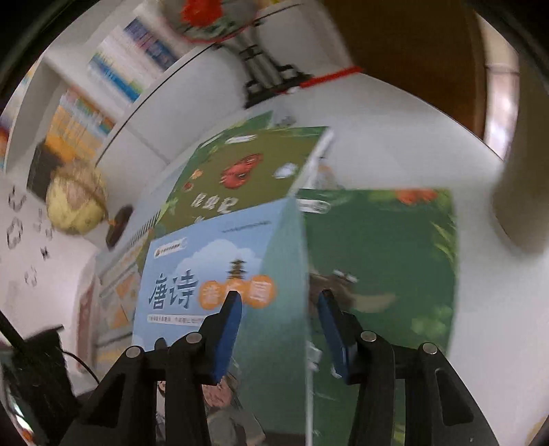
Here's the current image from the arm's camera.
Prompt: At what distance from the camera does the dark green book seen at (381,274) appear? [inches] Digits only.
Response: 4.5

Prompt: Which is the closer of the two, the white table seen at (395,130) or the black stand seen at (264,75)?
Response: white table

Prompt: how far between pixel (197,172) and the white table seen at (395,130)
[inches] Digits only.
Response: 10.1

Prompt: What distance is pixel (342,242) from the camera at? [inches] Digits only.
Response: 5.3

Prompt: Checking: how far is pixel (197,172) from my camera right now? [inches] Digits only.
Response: 10.7

